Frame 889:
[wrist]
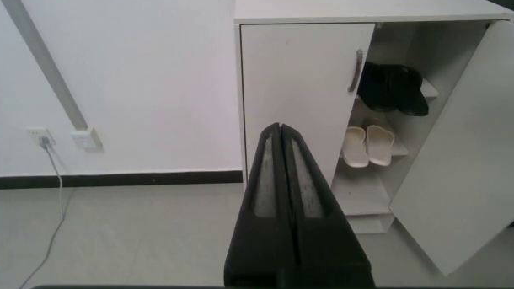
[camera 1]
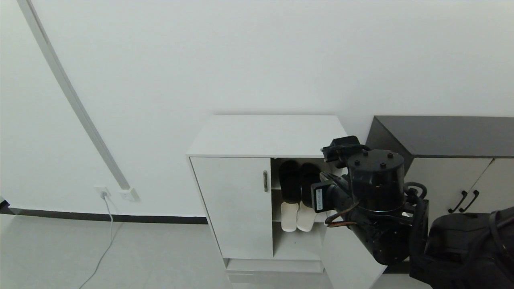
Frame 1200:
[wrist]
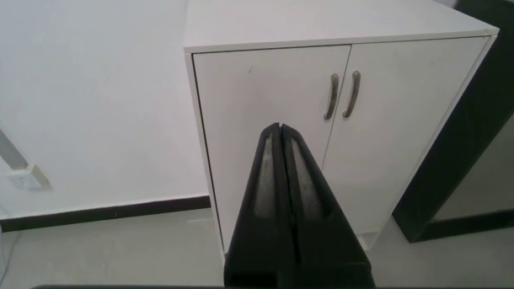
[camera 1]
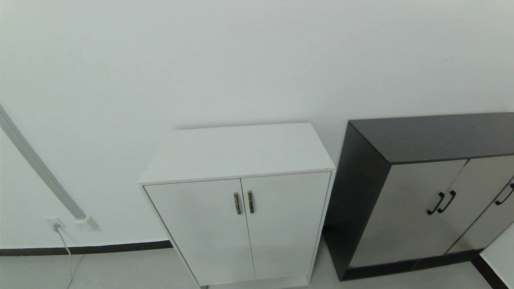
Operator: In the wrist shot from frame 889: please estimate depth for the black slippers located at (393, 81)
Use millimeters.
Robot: 632 mm
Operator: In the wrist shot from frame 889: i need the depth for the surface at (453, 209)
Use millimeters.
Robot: 630 mm
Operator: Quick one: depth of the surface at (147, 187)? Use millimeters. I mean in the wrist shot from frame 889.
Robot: 1077 mm
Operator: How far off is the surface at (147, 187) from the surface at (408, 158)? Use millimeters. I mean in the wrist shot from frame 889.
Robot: 908 mm
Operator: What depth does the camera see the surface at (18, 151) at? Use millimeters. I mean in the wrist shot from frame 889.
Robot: 963 mm
